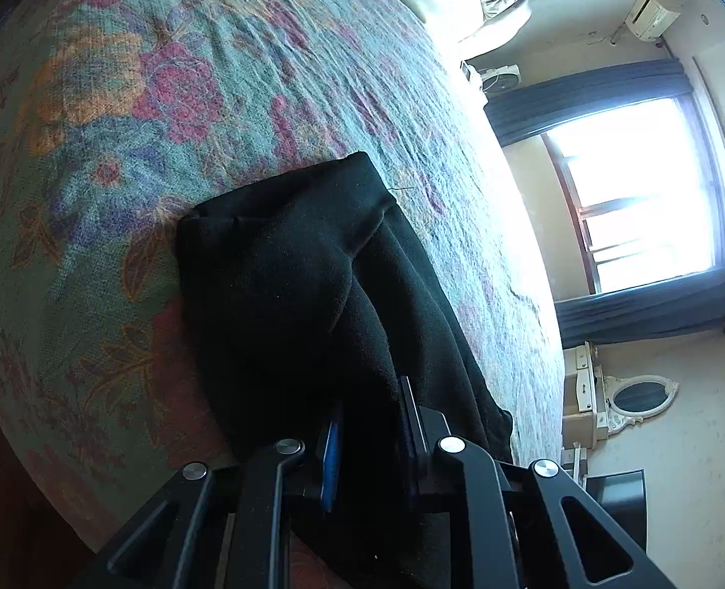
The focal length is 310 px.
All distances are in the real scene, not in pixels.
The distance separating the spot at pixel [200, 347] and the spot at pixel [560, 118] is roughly 309.6 centimeters.
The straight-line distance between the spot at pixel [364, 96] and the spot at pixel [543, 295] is 113.8 centimeters.
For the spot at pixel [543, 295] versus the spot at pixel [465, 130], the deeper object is the spot at pixel [543, 295].
